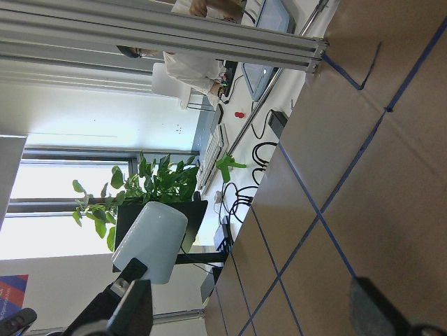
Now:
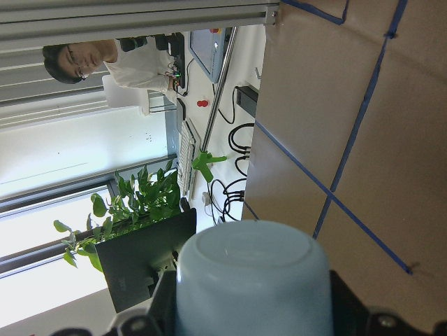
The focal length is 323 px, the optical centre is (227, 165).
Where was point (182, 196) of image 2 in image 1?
[197, 189]
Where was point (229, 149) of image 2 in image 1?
[251, 159]
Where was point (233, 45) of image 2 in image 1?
[279, 76]
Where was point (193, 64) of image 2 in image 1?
[241, 79]
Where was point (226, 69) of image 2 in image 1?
[268, 93]
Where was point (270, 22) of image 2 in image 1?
[310, 71]
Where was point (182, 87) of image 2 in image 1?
[226, 95]
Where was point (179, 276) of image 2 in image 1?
moved
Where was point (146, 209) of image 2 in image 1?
[158, 194]
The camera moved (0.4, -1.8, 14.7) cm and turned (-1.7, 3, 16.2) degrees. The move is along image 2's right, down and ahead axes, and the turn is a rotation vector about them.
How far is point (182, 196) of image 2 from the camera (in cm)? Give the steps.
In image 1: (197, 189)
Lens distortion: small
Corrected for the turn = (197, 189) rotated by (1.7, -3, -16.2) degrees = (187, 189)
Shift in y = 189 - 196 = -7 px, too small to triangulate
Estimated depth ≈ 160.5 cm
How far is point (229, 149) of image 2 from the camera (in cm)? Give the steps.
In image 1: (251, 159)
Lens distortion: small
Corrected for the turn = (251, 159) rotated by (1.7, -3, -16.2) degrees = (230, 145)
Shift in y = 145 - 149 = -4 px, too small to triangulate
Estimated depth ≈ 99.9 cm
